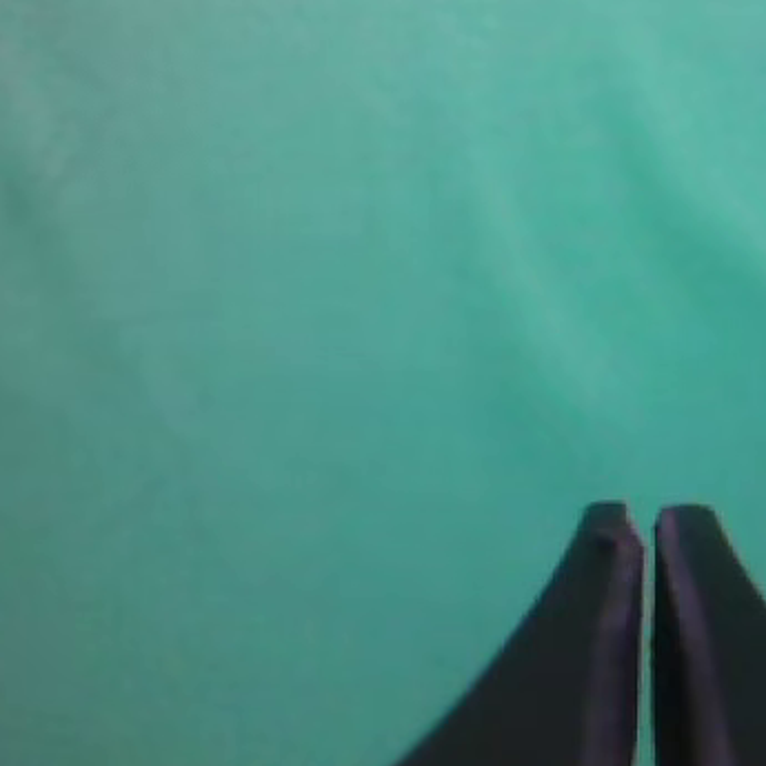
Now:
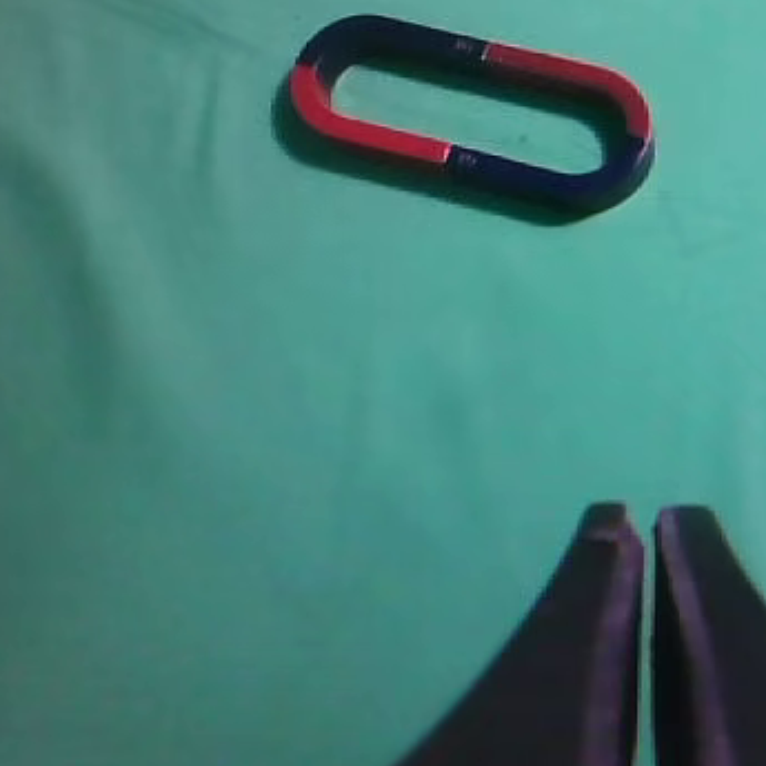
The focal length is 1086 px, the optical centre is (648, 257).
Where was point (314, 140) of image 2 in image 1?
out of view
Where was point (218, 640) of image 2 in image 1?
out of view
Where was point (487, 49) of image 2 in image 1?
out of view
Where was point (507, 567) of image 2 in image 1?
[246, 433]
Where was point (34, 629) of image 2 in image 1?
out of view
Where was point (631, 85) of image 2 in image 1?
out of view
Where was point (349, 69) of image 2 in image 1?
out of view
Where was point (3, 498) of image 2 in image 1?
out of view
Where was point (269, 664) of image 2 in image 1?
out of view
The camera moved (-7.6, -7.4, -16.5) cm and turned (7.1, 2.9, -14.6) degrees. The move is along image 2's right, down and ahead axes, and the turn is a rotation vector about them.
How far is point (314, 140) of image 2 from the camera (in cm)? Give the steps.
In image 1: out of view, so can't triangulate
Depth ≈ 51.0 cm
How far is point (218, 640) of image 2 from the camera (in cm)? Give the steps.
In image 1: out of view, so can't triangulate
Depth ≈ 44.2 cm
